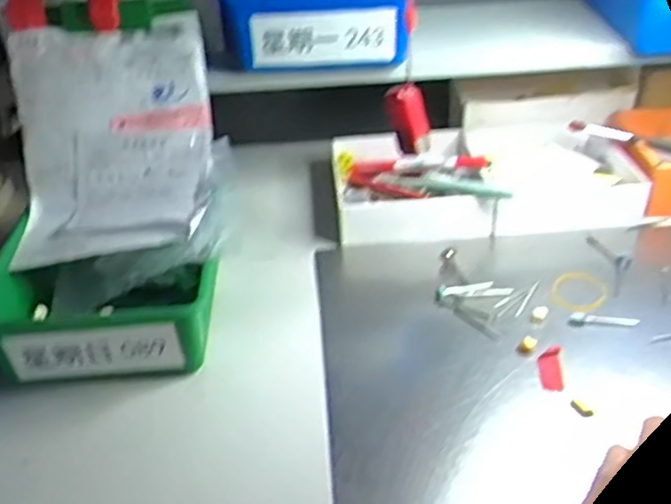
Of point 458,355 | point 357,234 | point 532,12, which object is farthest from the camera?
point 532,12

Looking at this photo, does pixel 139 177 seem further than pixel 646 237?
No

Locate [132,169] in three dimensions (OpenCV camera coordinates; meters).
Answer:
(-0.158, -0.065, 0.546)

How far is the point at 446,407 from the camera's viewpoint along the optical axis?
17.81 inches

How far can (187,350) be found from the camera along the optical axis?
1.530ft

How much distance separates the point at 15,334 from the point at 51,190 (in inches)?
5.50

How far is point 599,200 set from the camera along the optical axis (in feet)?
2.035

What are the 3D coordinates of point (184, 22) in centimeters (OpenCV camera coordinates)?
(-11.6, -17.6, 53.7)

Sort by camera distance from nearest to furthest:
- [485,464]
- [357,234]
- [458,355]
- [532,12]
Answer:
[485,464]
[458,355]
[357,234]
[532,12]

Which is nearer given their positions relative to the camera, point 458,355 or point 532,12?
point 458,355

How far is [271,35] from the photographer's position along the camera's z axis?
1.770 feet

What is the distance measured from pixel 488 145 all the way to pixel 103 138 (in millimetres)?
353

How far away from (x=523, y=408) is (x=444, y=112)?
0.328 m

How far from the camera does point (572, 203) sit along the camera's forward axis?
24.71 inches

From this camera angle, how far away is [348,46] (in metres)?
0.552

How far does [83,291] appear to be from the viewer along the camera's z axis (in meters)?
0.509

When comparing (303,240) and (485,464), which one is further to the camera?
(303,240)

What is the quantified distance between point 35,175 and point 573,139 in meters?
0.483

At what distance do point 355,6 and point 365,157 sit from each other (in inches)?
7.08

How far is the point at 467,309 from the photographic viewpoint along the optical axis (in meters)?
0.524

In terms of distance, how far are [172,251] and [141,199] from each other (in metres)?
0.070

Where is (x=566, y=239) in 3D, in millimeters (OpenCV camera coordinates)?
(201, -11, 607)

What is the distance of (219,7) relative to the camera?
576mm
